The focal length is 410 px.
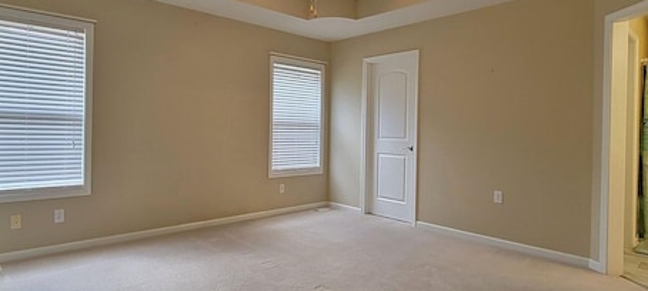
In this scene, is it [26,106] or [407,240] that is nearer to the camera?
[26,106]

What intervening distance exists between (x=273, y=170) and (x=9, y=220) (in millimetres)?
2833

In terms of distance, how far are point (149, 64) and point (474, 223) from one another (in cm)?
372

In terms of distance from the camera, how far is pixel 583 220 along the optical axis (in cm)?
377

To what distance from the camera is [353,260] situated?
143 inches

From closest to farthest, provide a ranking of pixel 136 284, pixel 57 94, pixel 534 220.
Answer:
pixel 136 284 → pixel 57 94 → pixel 534 220

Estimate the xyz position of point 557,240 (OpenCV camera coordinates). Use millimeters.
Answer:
(2075, 842, 3916)

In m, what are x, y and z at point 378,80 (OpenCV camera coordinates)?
(0.70, -0.86, 5.44)

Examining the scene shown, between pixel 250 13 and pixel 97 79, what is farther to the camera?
pixel 250 13

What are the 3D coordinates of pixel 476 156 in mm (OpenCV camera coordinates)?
(1576, 104, 4465)

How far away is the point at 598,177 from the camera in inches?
143

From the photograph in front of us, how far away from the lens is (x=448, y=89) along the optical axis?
15.3 ft

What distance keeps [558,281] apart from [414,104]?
7.79 ft

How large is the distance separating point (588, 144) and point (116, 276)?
3994mm

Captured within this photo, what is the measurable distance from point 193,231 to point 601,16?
4.26 m

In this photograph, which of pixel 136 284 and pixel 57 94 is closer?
pixel 136 284

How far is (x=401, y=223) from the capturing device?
511cm

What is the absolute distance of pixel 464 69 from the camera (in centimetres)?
451

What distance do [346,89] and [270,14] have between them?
1.68m

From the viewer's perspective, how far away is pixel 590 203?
12.2 ft

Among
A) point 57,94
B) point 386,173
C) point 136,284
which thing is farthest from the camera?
point 386,173

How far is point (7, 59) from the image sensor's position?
312 centimetres

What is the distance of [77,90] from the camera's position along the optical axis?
11.6 feet
